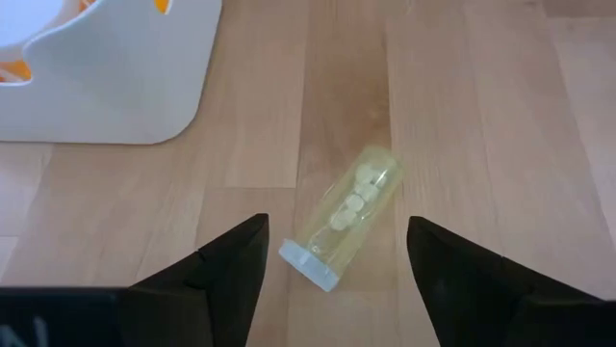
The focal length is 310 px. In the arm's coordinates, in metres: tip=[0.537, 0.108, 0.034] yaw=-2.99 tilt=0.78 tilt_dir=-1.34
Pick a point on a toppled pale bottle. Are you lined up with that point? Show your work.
Toppled pale bottle: at (350, 214)
Where the gripper would land if it went straight down: (339, 249)
Offset right in the picture: about 0.005 m
Offset up in the picture: about 0.015 m
Picture right, in the arm's axes = (cos(yaw), sin(yaw)) = (cos(-2.99), sin(-2.99)) = (-0.989, -0.151)
Picture up, in the arm's axes = (-sin(yaw), cos(yaw)) = (0.151, -0.989)
Move = offset right * picture right + offset up * picture up = 0.005 * (-0.989, -0.151) + 0.015 * (0.151, -0.989) = (-0.003, -0.016) m
New position = tip + move = (0.537, 0.108) + (-0.003, -0.016) = (0.534, 0.092) m
Length of the move = sqrt((-0.003)^2 + (-0.016)^2) = 0.016 m
Lined up (within 0.02 m)? 0.016 < 0.02, so yes
